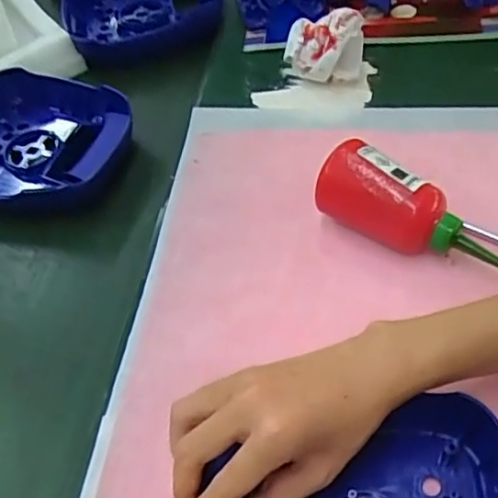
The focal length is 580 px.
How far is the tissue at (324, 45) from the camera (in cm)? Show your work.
Opposite edges: (285, 47), (363, 47)
Real span ≈ 7.7 cm
Span in pixels = 363 - 285 = 78 px
Distance = focal length × real span / span in pixels = 580 × 7.7 / 78 = 57.3 cm
